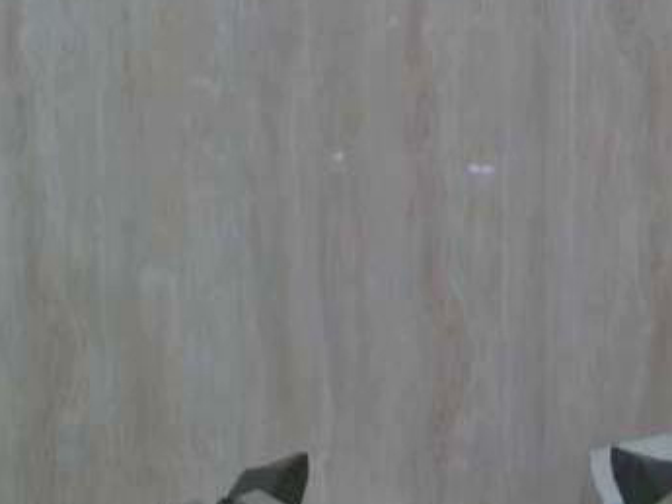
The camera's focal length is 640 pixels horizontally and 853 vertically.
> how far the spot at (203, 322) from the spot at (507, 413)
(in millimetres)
295
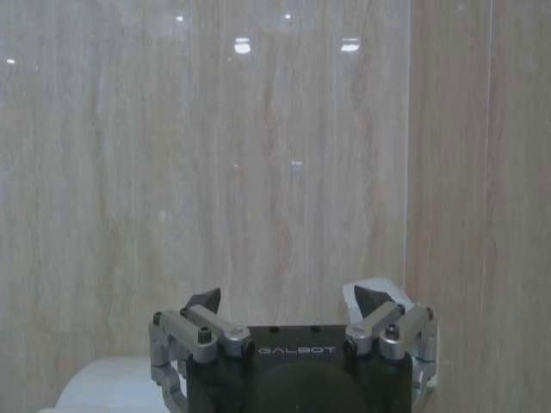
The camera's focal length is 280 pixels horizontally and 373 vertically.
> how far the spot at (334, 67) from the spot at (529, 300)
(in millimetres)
440
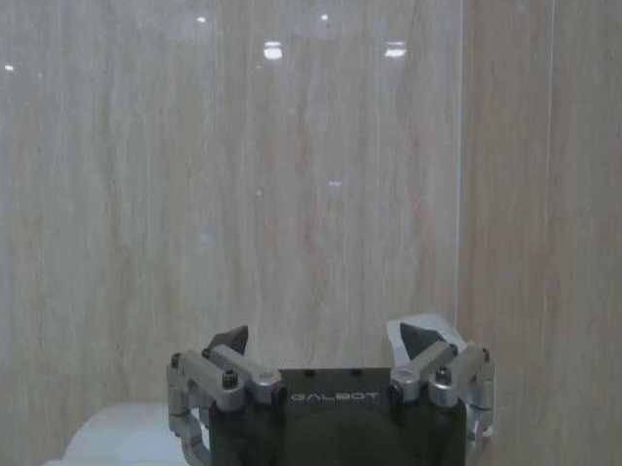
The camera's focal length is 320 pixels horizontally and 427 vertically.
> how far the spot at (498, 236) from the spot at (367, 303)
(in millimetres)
241
